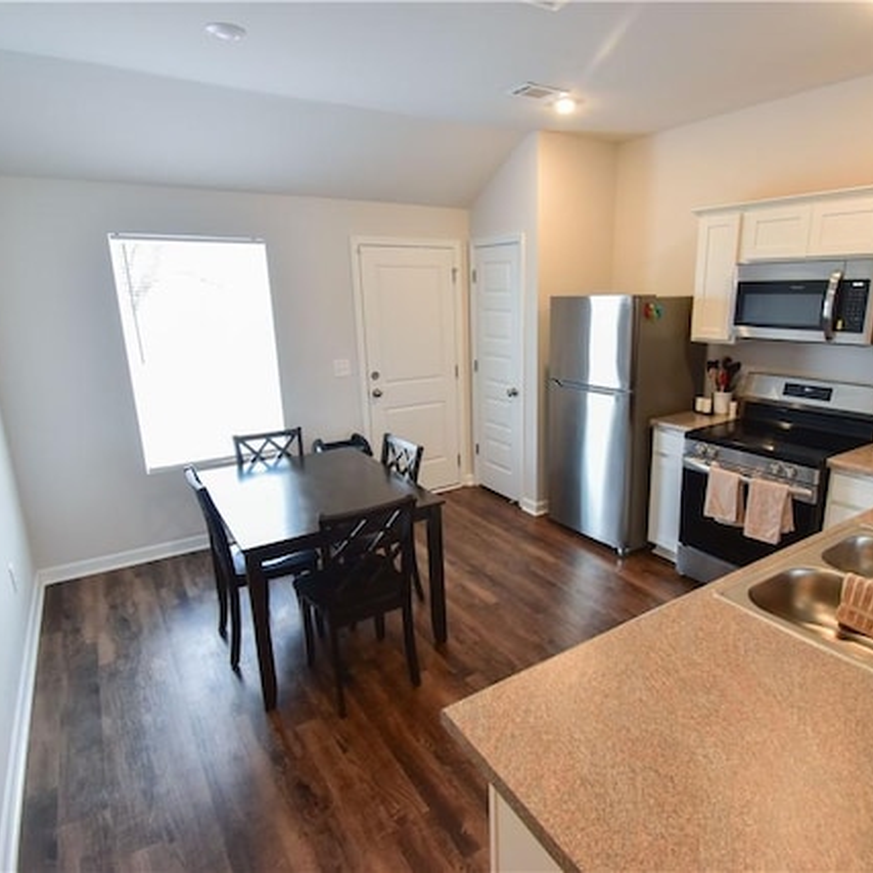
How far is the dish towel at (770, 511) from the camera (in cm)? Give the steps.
Endpoints: (767, 479), (767, 544)
Real size: about 31.7 cm
Size in pixels = 544 - 479 = 65 px
Focal length: about 570 px
Depth = focal length * real size / size in pixels = 570 * 31.7 / 65 = 278.0 cm
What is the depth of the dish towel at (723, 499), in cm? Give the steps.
Endpoints: (723, 467), (723, 524)
Real size: about 29.7 cm
Size in pixels = 524 - 467 = 57 px
Depth = focal length * real size / size in pixels = 570 * 29.7 / 57 = 297.0 cm
